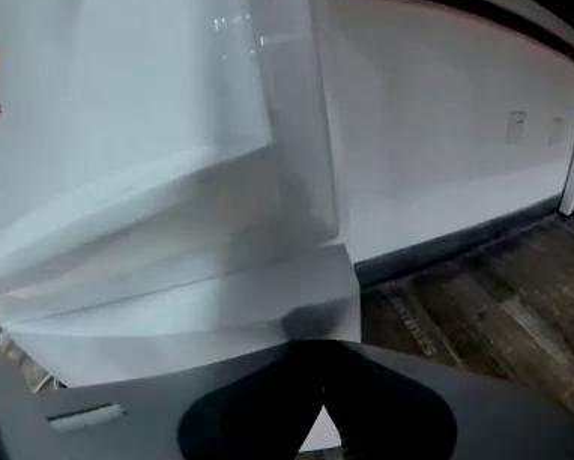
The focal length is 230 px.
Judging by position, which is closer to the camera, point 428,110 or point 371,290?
point 428,110

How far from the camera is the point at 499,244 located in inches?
20.67

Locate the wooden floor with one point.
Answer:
(567,302)

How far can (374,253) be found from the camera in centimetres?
50.7

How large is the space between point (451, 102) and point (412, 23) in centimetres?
17.5

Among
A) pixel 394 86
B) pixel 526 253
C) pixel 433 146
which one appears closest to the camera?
pixel 394 86

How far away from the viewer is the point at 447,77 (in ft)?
1.044

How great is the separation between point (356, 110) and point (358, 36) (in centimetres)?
12.5

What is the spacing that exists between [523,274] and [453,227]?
0.256 metres

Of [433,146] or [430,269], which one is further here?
[430,269]

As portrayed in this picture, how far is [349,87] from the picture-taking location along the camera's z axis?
1.077 ft

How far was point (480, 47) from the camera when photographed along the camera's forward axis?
28.2 centimetres

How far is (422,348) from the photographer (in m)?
0.386

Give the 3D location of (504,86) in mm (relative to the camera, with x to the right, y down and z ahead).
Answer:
(485, -336, 320)

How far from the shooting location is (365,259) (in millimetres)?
511

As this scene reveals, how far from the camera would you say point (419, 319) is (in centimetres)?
44.0

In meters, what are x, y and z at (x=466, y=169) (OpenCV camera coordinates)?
(0.414, -0.143, 0.417)

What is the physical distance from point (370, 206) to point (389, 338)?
0.290 metres
